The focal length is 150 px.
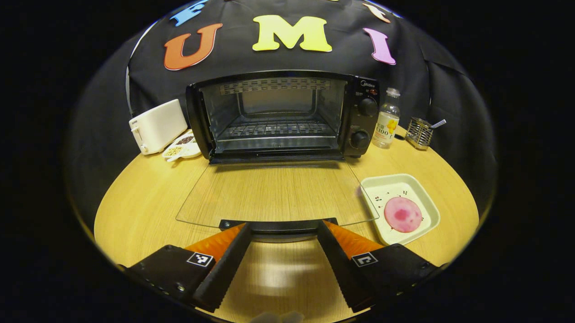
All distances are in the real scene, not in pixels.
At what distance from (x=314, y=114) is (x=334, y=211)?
0.962 ft

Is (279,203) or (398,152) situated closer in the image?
(279,203)

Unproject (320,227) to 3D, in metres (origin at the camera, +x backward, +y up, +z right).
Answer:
(-0.131, -0.077, 0.034)

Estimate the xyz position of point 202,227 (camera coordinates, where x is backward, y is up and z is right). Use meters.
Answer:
(-0.152, -0.100, -0.114)

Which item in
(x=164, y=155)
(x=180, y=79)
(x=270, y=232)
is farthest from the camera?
(x=180, y=79)

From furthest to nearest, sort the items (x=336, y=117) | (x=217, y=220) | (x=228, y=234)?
(x=336, y=117), (x=217, y=220), (x=228, y=234)

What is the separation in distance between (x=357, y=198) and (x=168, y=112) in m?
0.560

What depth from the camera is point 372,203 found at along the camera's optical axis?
0.171 meters

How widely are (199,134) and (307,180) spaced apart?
0.205m

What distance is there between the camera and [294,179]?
0.234m

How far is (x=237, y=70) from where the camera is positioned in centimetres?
41.9

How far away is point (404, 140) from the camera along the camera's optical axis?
36.2 centimetres

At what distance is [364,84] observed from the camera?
169 millimetres

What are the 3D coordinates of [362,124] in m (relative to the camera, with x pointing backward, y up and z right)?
(-0.212, 0.072, 0.125)

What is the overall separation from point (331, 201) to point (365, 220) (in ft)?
0.194

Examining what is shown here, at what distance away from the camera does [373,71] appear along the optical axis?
0.441 m

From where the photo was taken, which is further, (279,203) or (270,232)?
(279,203)

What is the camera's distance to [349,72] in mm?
452

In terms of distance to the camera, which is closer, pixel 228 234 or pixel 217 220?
pixel 228 234

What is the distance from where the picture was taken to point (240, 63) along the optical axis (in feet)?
1.330

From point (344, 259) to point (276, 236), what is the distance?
0.088 metres

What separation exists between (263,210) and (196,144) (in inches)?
10.40

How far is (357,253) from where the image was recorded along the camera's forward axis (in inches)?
2.86
